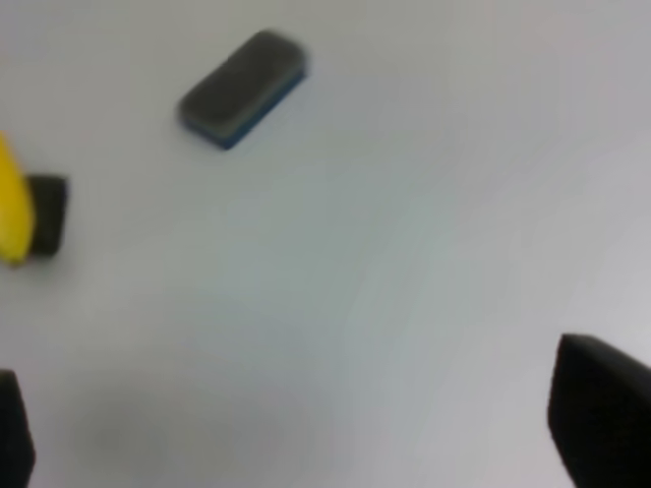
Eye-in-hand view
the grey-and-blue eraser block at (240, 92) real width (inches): 2.2
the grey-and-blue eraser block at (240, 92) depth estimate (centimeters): 49.0
